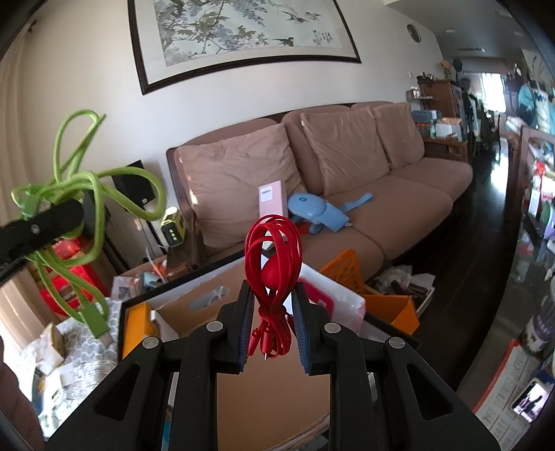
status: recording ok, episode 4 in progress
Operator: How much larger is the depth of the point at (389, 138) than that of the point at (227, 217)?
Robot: Roughly 310 mm.
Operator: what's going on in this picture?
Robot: a gripper is held over a box of odds and ends in a lived-in room, with a sofa along the wall and a big framed picture above it.
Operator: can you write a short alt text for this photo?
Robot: a cluttered living room with a brown sofa, seen past a gripper with red, rubbery-looking fingers.
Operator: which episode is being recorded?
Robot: it's recording episode 4.
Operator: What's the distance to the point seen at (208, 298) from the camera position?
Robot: Roughly 314 mm.
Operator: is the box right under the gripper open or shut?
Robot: open at the top
